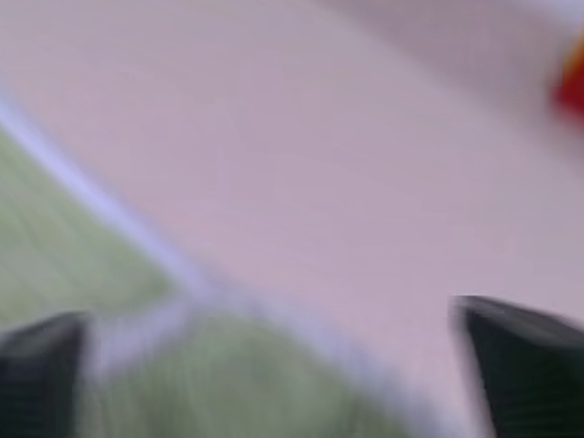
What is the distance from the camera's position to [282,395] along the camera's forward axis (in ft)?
0.556

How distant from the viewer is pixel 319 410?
0.555ft

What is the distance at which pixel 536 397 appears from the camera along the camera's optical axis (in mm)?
86

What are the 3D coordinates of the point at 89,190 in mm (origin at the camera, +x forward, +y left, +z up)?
(223, 64, 9)

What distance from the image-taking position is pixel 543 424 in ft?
0.273

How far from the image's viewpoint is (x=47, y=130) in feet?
0.788

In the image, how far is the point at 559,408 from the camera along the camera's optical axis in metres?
0.080

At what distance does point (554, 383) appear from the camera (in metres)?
0.083

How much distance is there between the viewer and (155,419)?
0.151 meters

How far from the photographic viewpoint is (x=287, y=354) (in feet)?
0.601
